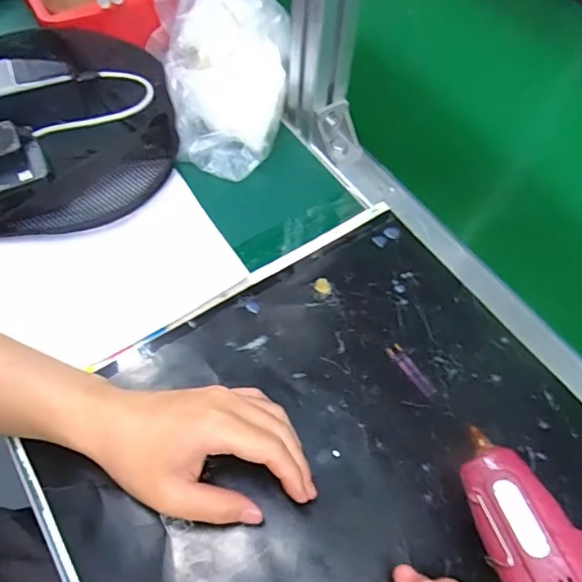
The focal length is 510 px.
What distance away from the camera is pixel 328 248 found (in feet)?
1.47

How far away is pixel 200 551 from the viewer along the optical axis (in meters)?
0.32

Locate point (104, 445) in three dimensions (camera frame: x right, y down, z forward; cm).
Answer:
(-11.1, 9.2, 29.4)

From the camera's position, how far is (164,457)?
0.29 metres

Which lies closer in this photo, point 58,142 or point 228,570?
point 228,570

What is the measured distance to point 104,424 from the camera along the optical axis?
0.29 meters

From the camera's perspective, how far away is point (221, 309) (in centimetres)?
41.3

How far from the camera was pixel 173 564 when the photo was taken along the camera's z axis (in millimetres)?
316

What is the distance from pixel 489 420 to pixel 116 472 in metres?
0.26

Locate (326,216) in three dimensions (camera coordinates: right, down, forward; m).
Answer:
(0.032, -0.068, 0.469)

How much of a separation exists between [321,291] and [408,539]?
0.19 metres

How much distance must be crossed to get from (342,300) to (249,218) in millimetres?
121

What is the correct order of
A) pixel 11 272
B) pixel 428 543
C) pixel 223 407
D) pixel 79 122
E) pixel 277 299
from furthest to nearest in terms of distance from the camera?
pixel 11 272
pixel 79 122
pixel 277 299
pixel 428 543
pixel 223 407

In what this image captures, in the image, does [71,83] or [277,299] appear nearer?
[277,299]

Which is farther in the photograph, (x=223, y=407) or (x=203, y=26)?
(x=203, y=26)

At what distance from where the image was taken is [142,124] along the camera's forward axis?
0.48m

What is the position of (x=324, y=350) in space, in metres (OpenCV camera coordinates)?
(0.026, 0.047, 0.394)

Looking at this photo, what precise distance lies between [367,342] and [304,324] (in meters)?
0.05

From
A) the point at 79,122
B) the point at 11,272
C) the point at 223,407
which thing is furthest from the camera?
the point at 11,272

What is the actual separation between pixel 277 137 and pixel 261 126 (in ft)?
0.06

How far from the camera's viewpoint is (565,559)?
0.25 m

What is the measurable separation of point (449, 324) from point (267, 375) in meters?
0.15

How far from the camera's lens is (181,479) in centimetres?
28.9
